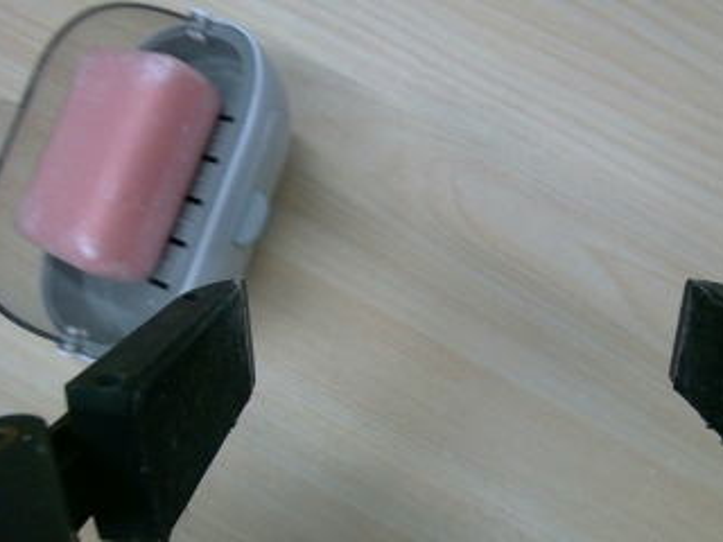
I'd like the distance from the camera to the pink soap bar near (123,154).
6.3 in
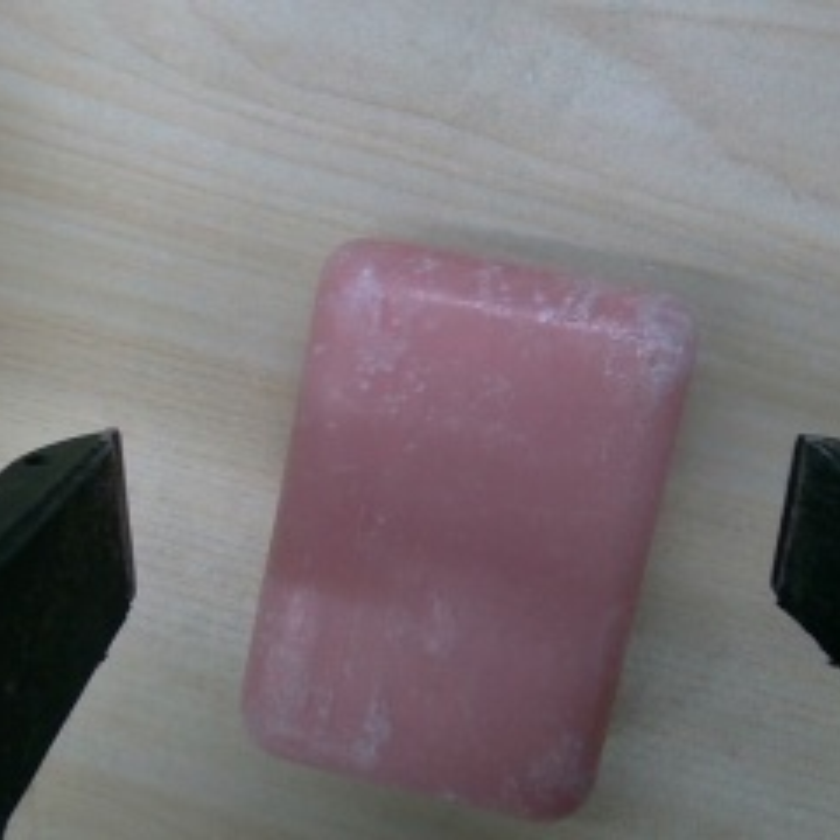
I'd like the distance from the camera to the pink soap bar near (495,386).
4.0 in
